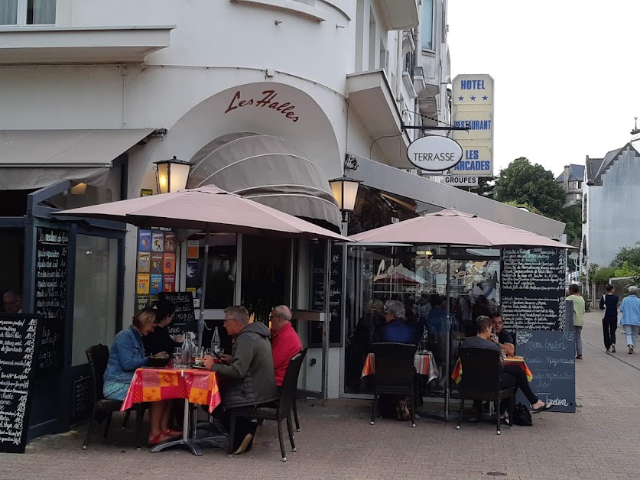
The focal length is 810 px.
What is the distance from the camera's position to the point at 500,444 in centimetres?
901

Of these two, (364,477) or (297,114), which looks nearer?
(364,477)

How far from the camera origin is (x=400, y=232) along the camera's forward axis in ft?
34.0

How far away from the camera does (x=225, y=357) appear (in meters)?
8.53

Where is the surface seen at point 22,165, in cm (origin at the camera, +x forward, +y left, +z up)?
(923, 335, 84)

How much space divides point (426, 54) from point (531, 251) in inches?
839

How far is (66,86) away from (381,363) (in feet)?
17.9

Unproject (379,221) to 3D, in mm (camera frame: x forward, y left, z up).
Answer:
(16391, -1202, 377)

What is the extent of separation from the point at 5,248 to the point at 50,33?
2826mm

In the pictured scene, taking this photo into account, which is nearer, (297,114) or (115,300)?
(115,300)

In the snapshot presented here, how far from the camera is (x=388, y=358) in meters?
9.99

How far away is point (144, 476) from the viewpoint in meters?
7.12

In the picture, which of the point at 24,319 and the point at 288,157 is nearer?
the point at 24,319

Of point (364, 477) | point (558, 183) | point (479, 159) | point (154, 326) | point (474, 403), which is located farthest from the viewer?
point (558, 183)

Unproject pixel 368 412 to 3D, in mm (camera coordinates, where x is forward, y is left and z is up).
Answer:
(10945, -648, -2318)

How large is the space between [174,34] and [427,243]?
14.1 ft

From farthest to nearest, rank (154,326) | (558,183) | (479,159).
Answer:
(558,183), (479,159), (154,326)

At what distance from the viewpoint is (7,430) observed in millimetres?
7921

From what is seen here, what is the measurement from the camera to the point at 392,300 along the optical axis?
12.0m

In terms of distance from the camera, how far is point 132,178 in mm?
10636

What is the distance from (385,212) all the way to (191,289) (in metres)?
6.31

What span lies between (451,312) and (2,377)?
6439mm

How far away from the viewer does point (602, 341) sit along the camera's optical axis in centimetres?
2594
